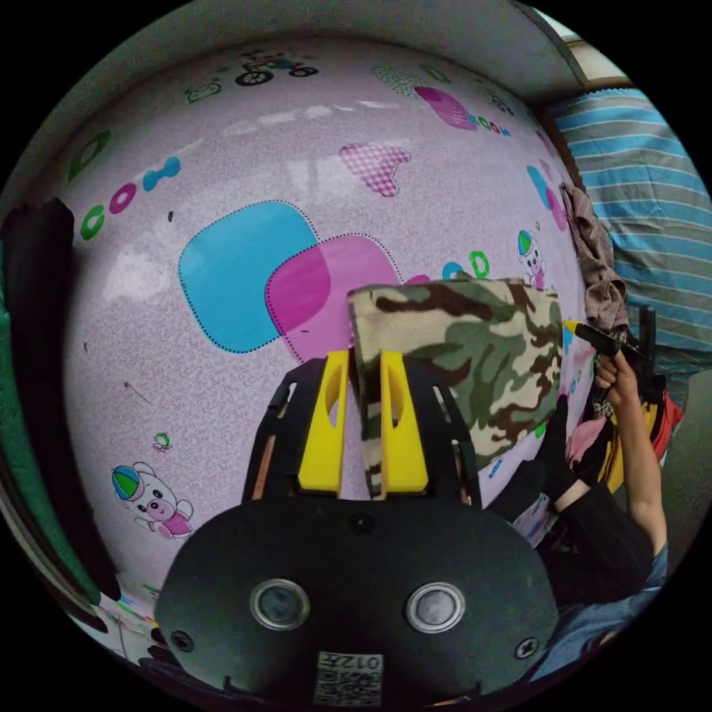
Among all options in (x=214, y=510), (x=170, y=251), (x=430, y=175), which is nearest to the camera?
(x=170, y=251)

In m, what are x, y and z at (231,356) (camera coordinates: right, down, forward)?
(-0.116, 0.000, 0.184)

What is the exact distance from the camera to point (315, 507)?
0.05 metres

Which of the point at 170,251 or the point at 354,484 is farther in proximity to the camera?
the point at 354,484

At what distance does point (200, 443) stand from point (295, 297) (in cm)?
17.9

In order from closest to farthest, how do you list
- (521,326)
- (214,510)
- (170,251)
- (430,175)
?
1. (170,251)
2. (214,510)
3. (430,175)
4. (521,326)

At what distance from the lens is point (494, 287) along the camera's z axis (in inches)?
9.42

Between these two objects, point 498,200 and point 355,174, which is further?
point 498,200

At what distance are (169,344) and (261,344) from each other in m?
0.09

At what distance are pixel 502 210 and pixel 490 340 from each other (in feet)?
0.83

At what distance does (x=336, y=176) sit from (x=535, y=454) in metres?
0.69

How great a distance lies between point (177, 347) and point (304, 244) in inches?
6.20

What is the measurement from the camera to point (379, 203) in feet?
0.69

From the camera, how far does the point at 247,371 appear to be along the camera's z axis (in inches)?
7.50

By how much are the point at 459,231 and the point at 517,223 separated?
0.19 metres

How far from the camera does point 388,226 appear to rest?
21.8cm

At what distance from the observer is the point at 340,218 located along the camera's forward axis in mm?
200

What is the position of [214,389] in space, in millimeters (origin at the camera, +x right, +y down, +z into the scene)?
(-134, 32, 181)

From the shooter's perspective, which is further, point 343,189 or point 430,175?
point 430,175

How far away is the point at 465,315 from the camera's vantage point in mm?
230

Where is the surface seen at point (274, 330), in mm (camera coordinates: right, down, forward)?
(-76, -24, 195)

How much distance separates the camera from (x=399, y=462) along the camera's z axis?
2.68 inches

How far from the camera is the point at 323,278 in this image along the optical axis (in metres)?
0.20
